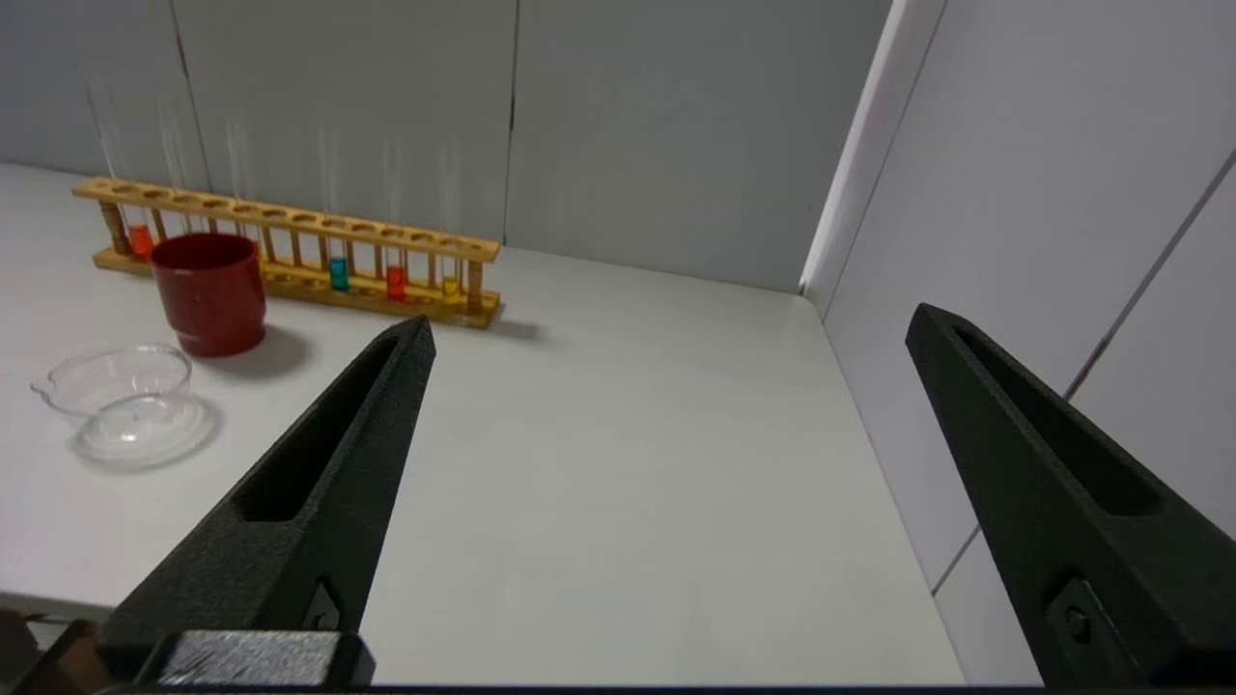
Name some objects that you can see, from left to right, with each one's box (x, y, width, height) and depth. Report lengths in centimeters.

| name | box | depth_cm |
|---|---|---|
| clear glass bowl | [31, 344, 182, 124] | 49.0 |
| wooden test tube rack | [72, 178, 428, 150] | 66.3 |
| glass test tube | [121, 206, 33, 55] | 64.6 |
| dark red cup | [150, 234, 116, 123] | 51.6 |
| glass test tube | [155, 95, 39, 140] | 77.6 |
| glass test tube | [226, 107, 73, 152] | 81.8 |
| glass test tube | [328, 237, 21, 55] | 64.3 |
| glass test tube | [384, 248, 22, 52] | 64.8 |
| glass test tube | [438, 255, 25, 49] | 77.2 |

